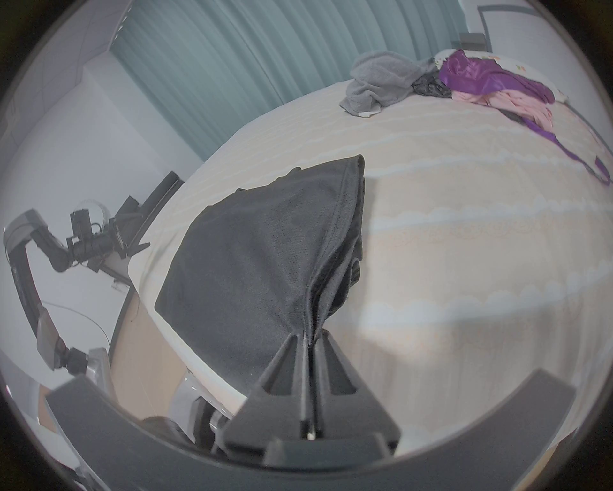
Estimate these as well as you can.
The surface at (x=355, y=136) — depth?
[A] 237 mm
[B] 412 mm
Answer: A
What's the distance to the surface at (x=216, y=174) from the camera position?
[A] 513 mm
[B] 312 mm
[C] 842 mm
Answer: A
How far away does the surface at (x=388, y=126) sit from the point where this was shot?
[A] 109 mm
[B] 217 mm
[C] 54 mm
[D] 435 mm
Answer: B
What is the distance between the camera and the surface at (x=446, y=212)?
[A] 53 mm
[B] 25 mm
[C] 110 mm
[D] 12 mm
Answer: C
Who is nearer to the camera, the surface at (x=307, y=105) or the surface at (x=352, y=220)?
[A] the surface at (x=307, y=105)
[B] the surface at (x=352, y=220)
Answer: B
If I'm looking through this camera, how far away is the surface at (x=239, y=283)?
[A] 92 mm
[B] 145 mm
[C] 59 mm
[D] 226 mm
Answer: B
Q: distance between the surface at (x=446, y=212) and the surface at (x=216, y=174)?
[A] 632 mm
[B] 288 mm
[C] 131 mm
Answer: A
